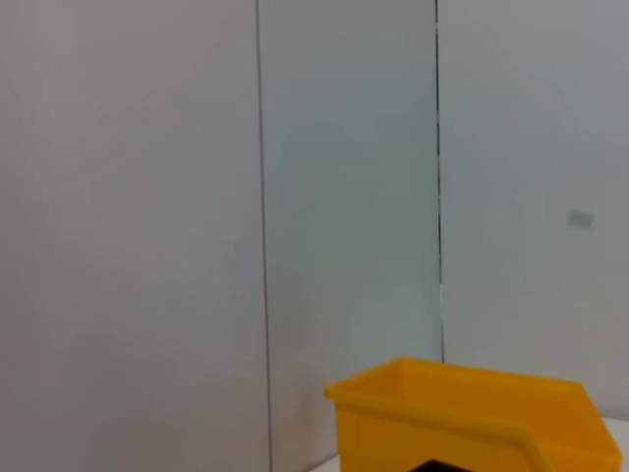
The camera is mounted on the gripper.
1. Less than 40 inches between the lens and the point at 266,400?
yes
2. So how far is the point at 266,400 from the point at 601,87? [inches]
23.0 inches
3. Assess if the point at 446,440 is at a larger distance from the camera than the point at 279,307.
no
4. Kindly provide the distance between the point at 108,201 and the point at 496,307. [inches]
24.0 inches
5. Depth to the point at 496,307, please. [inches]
34.7 inches
